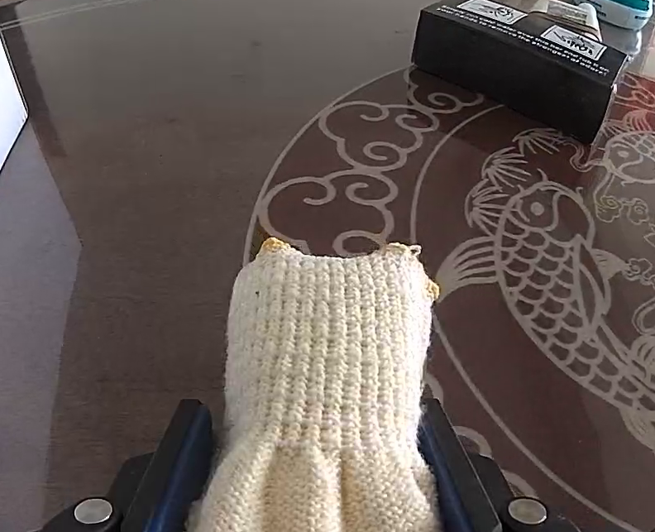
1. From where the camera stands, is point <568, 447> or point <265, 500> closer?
point <265, 500>
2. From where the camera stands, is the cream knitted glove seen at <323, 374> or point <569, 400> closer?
cream knitted glove seen at <323, 374>
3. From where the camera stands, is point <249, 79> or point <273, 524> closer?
point <273, 524>
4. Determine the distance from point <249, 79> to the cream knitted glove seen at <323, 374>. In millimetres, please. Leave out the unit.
185
